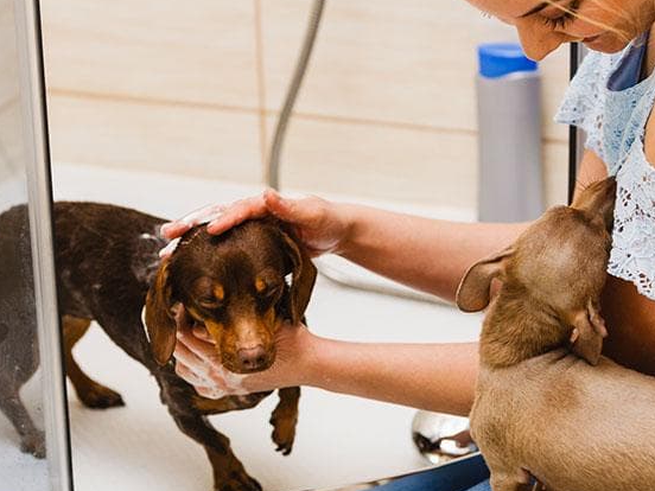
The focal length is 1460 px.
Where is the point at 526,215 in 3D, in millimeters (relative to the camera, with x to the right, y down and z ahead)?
(306, -47, 2274)

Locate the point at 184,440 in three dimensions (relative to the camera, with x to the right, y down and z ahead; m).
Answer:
(-0.19, 0.25, 1.89)

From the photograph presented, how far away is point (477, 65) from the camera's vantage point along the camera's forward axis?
7.65 ft

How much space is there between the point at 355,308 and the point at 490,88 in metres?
0.57

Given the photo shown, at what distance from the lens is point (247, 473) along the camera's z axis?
183 centimetres

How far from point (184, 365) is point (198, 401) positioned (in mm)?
124

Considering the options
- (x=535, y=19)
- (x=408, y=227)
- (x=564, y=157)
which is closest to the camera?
(x=535, y=19)

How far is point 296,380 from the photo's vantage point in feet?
5.34

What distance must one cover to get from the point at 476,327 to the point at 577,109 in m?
0.27

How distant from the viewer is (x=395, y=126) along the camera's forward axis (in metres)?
2.44

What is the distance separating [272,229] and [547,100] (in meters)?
0.83

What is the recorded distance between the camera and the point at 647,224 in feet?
4.12

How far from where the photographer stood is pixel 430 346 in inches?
62.5

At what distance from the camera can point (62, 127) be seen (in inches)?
93.8

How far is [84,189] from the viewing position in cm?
216

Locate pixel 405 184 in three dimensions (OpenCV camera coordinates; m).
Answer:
(0.13, -0.10, 2.46)

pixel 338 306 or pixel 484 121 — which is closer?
pixel 338 306

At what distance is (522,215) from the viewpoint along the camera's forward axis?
90.0 inches

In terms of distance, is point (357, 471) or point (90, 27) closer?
point (357, 471)

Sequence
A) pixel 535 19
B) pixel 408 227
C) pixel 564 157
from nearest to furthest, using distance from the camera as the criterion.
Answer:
pixel 535 19 → pixel 408 227 → pixel 564 157

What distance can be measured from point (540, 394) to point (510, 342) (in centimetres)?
6

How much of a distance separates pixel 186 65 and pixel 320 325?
85 centimetres
